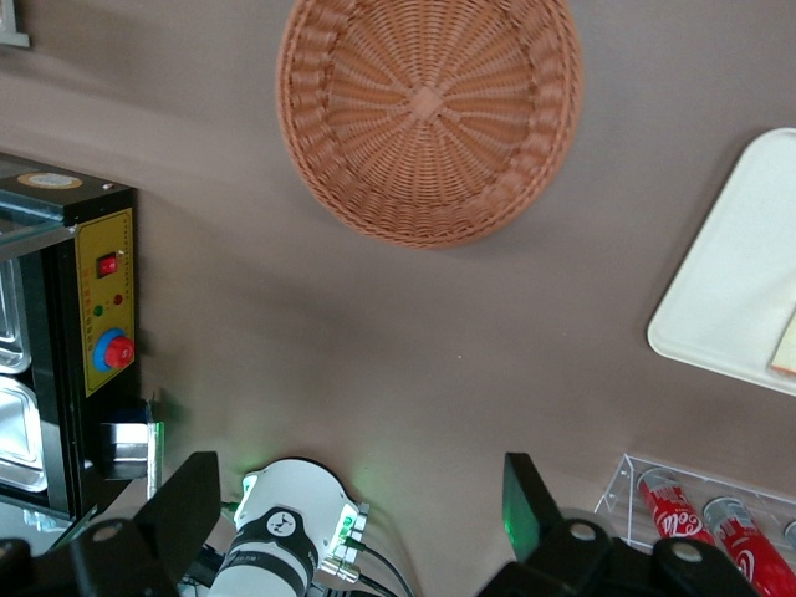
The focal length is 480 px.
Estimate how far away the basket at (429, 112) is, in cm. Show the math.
Actual span ≈ 28.8 cm
Opposite edges: (281, 123), (575, 123)
Apparent span = 575 - 281 = 294 px
Distance = focal length * actual span / apparent span = 480 * 28.8 / 294 = 47.0 cm
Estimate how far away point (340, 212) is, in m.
0.518
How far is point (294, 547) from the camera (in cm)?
61.1
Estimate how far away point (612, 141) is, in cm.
49.8
